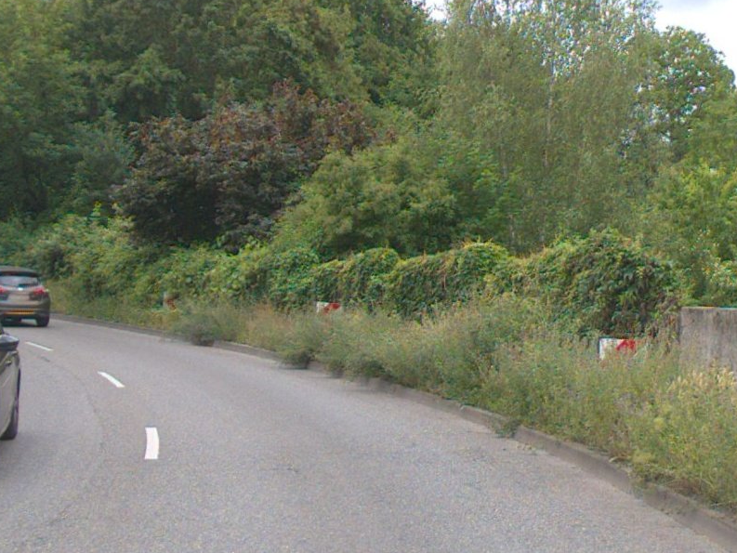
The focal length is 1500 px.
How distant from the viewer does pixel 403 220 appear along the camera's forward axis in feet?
113

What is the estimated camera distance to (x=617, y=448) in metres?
12.4

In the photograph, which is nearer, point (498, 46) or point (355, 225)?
point (355, 225)

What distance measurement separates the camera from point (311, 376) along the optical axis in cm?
2567

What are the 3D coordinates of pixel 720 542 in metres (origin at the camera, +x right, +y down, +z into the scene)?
(2.19, 1.58, 9.18)

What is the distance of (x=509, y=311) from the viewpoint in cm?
1863

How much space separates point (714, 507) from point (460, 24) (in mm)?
27800

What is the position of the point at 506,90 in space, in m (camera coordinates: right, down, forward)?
(3.53, -4.53, 38.25)

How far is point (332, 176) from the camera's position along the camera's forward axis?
34.3m

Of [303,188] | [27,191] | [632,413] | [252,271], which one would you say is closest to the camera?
[632,413]

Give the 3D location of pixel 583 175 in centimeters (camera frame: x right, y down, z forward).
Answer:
(505, -228, 3500)

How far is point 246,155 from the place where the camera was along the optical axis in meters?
39.9

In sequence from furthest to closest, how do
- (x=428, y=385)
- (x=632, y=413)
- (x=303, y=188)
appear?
(x=303, y=188)
(x=428, y=385)
(x=632, y=413)

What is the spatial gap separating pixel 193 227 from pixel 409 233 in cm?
925

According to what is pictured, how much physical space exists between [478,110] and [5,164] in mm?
22153

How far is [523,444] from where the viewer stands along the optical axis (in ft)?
49.3

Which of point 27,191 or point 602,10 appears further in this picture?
point 27,191

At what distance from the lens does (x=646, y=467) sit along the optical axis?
11.1 m

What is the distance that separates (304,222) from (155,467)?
2353cm

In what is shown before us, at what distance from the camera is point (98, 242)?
47150 mm

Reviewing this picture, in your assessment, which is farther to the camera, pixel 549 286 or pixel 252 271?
pixel 252 271

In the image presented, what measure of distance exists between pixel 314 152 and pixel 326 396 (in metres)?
19.6

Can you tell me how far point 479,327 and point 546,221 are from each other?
1726 cm
